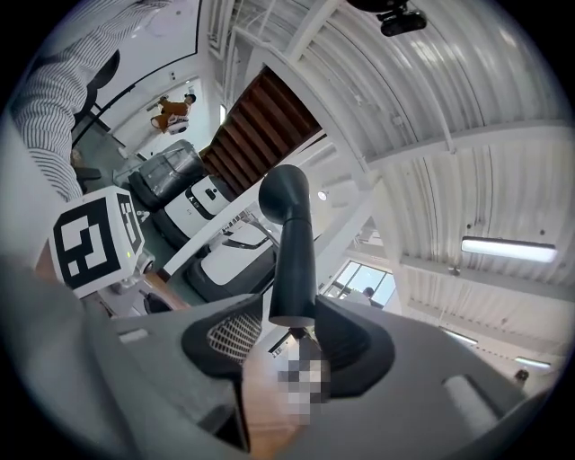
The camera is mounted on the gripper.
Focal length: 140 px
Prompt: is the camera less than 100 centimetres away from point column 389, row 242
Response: No

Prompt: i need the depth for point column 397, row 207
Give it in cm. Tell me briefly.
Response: The z-distance from the camera to point column 397, row 207 is 176.6 centimetres.

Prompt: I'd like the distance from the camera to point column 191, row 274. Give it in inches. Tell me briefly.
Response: From the viewpoint of this photo, point column 191, row 274 is 50.1 inches away.

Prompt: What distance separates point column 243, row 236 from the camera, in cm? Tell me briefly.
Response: Seen from the camera, point column 243, row 236 lies at a depth of 147.6 centimetres.

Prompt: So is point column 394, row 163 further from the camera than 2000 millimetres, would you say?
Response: No

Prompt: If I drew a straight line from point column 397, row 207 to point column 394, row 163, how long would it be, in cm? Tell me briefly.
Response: distance from point column 397, row 207 to point column 394, row 163 is roughly 87.1 centimetres

